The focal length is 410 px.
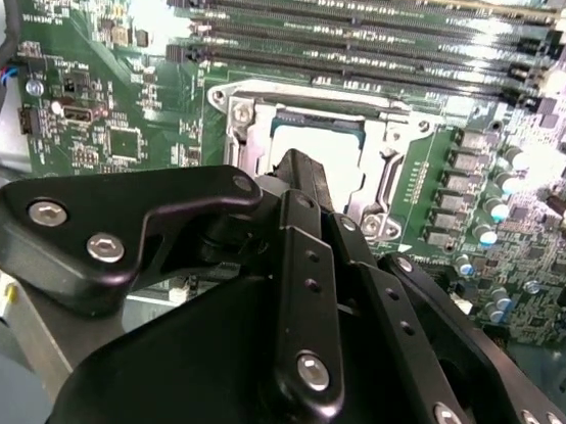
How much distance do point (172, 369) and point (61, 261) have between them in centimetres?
2.6

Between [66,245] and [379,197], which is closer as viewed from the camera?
[66,245]

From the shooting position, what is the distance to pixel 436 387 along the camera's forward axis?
2.93 inches

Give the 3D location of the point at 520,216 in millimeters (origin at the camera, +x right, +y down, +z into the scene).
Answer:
(119, 2, 205)

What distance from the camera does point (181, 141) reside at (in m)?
0.196

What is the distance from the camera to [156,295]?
238 millimetres

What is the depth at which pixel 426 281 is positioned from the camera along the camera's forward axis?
12.2 cm

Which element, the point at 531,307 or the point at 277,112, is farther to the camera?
the point at 531,307

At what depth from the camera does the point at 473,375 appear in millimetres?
97

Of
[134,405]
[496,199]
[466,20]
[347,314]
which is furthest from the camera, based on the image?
[496,199]

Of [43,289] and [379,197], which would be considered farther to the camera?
[379,197]

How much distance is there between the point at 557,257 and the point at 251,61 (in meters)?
0.186

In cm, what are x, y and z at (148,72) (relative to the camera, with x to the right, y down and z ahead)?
(-6.1, -6.4, 18.1)

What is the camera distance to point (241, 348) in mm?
73

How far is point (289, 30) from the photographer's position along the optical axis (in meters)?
0.167

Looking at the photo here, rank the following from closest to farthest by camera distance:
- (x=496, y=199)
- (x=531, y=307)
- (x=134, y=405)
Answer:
(x=134, y=405) < (x=496, y=199) < (x=531, y=307)

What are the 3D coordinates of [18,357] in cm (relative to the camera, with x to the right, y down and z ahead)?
(-5.3, 2.9, 7.9)

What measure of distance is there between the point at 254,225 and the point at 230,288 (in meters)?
0.030

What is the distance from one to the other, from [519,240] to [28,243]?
0.723 feet

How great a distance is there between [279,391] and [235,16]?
152 millimetres

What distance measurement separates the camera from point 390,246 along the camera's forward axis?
218 millimetres

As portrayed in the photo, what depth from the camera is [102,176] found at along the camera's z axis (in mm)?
89

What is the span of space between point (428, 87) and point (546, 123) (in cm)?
5.7
